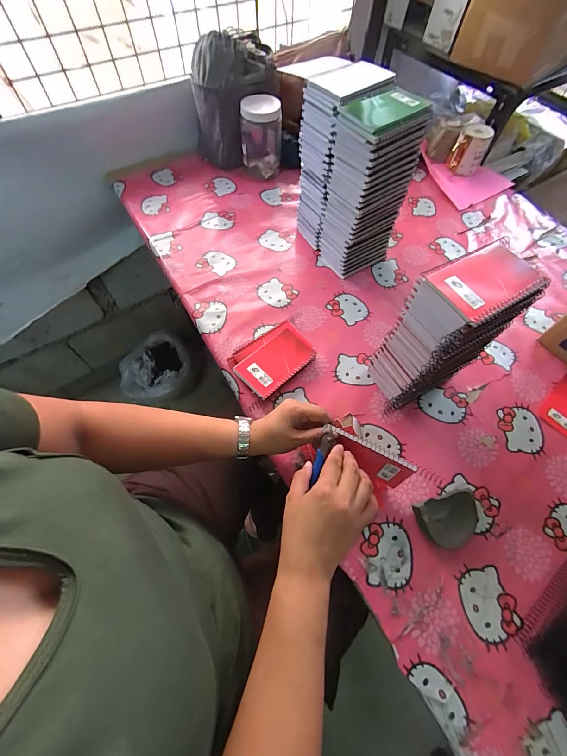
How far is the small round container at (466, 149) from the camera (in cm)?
86.9
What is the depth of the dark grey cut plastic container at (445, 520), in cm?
46.6
